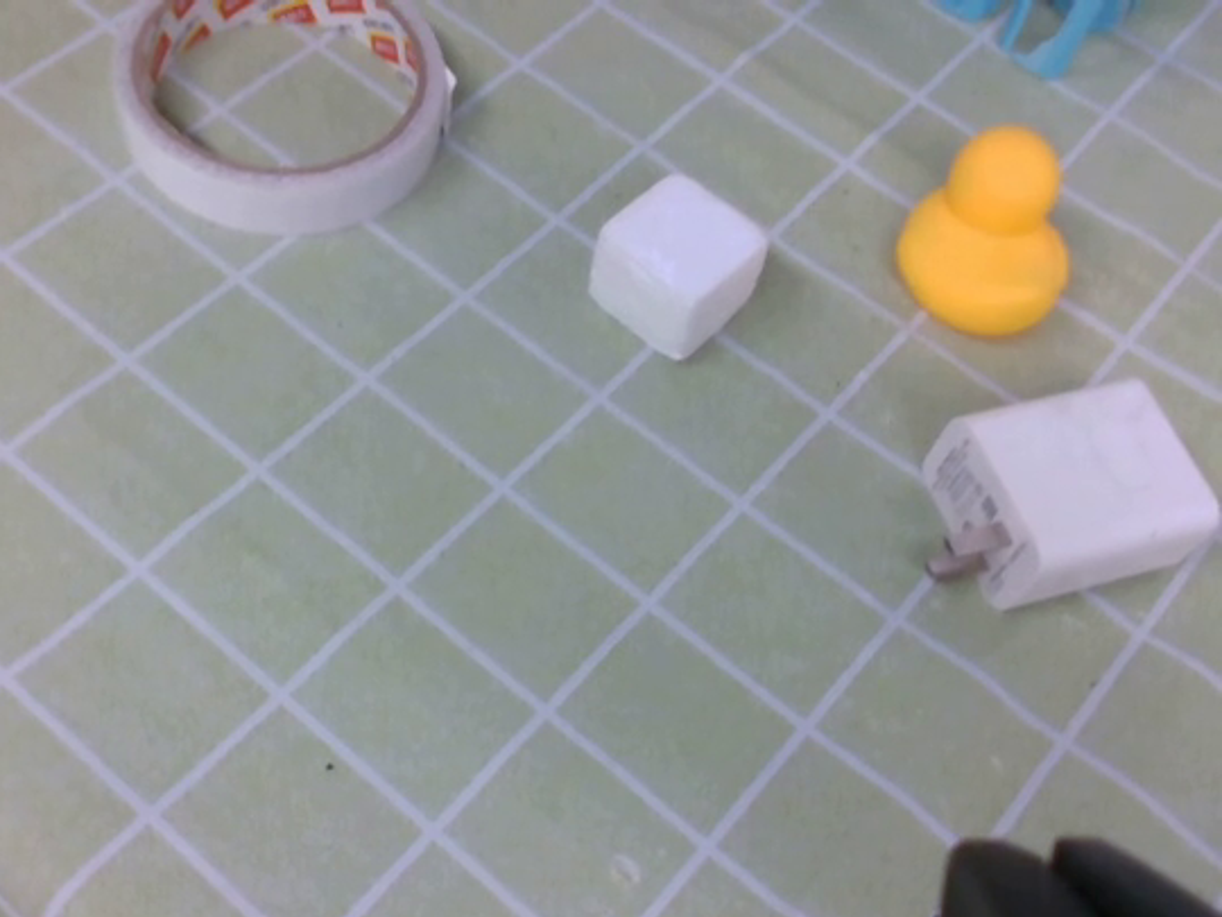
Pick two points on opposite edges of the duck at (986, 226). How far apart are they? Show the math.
Physical span ≈ 4.5 cm
Edge pixels: (939, 189), (1064, 286)
Span in the image = √((1064 − 939)² + (286 − 189)²) = 158 px
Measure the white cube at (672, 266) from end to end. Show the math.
Physical span ≈ 4.2 cm
Edge pixels: (627, 324), (724, 202)
Span in the image = √((724 − 627)² + (324 − 202)²) = 156 px
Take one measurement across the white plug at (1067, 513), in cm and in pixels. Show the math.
Physical span ≈ 4.9 cm
Edge pixels: (1039, 400), (1086, 587)
Span in the image = √((1086 − 1039)² + (587 − 400)²) = 193 px
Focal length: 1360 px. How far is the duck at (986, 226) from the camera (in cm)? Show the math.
Distance = focal length × physical span / span in the image = 1360 × 4.5 / 158 = 38.7 cm
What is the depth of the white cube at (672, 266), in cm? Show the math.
Distance = focal length × physical span / span in the image = 1360 × 4.2 / 156 = 36.6 cm
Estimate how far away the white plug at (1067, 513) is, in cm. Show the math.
Distance = focal length × physical span / span in the image = 1360 × 4.9 / 193 = 34.5 cm
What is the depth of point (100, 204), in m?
0.40
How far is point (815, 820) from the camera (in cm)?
32.3
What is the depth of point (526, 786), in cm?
32.2
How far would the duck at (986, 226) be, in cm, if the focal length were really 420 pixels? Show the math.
Distance = focal length × physical span / span in the image = 420 × 4.5 / 158 = 12.0 cm
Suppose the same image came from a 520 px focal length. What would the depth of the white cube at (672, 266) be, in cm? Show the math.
Distance = focal length × physical span / span in the image = 520 × 4.2 / 156 = 14.0 cm
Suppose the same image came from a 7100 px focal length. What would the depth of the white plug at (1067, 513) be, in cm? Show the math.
Distance = focal length × physical span / span in the image = 7100 × 4.9 / 193 = 180.3 cm
